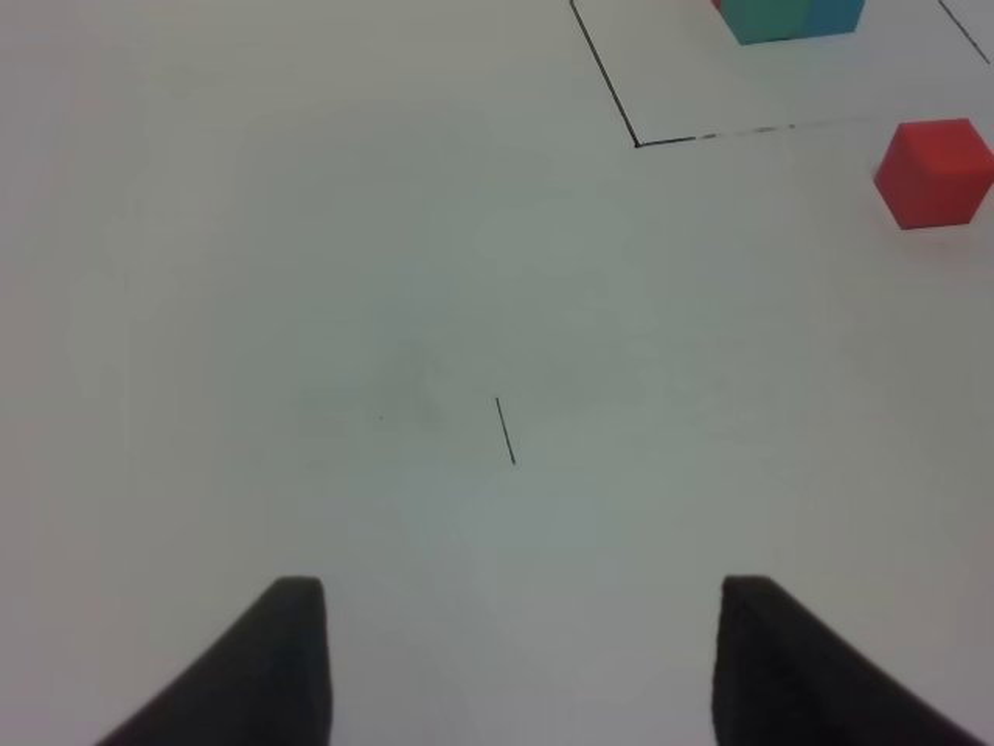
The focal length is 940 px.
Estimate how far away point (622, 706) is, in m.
0.35
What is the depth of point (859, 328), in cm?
45.5
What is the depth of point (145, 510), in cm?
39.4
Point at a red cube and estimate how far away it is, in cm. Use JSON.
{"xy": [932, 173], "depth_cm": 47.6}
